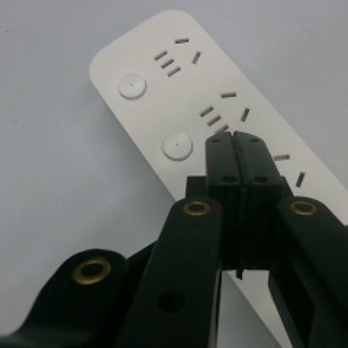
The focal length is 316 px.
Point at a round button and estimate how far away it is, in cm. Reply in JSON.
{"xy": [176, 145], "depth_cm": 15.4}
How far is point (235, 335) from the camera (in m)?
0.160
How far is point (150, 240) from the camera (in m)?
0.175
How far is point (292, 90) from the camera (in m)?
0.195
